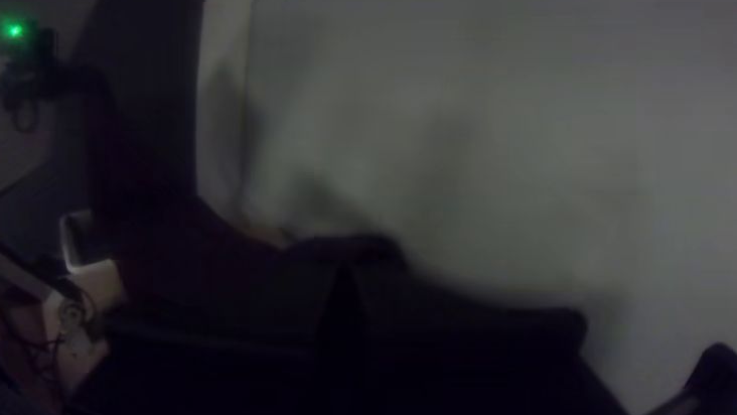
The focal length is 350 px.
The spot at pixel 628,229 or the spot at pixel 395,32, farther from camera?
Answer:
The spot at pixel 395,32
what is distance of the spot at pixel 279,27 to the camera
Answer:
Around 42.3 in
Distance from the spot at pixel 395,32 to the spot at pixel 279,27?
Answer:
Around 20.1 in
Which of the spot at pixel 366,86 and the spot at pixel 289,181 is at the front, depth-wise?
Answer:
The spot at pixel 366,86
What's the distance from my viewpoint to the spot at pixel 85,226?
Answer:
Around 34.8 in
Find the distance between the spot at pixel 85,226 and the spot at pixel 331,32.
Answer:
Around 41.2 in
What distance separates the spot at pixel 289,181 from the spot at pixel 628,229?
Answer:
Around 40.9 in
